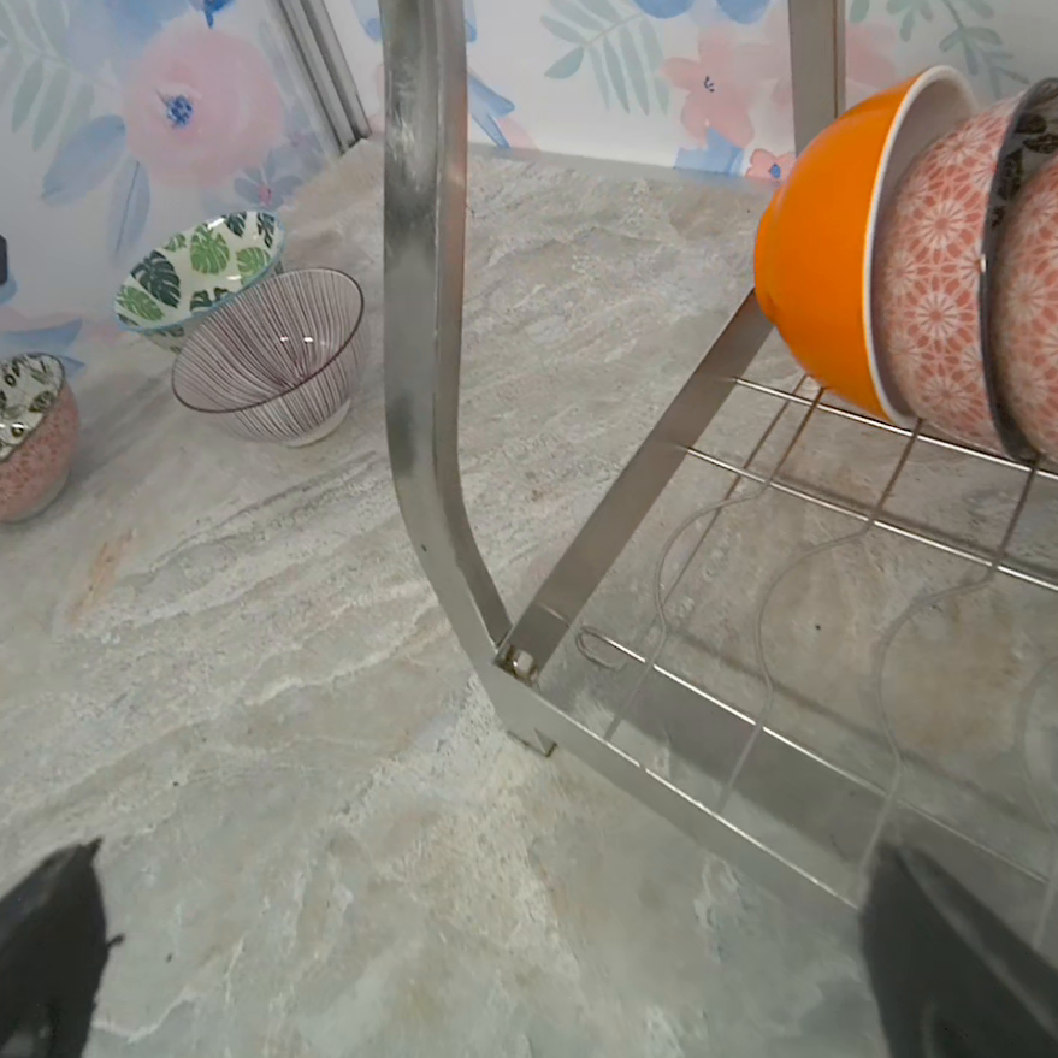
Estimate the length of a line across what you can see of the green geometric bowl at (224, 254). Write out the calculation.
Actual size ≈ 12.2 cm
Edges: (127, 329), (272, 213)
Size in the image = √((272 − 127)² + (329 − 213)²) = 186 px
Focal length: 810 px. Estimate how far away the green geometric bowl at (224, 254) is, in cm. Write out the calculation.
Distance = focal length × actual size / size in the image = 810 × 12.2 / 186 = 53.1 cm
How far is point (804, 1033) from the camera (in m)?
0.23
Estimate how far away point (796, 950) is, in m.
0.24
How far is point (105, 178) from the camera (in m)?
0.66
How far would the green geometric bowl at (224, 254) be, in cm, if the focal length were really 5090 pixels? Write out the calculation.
Distance = focal length × actual size / size in the image = 5090 × 12.2 / 186 = 333.9 cm
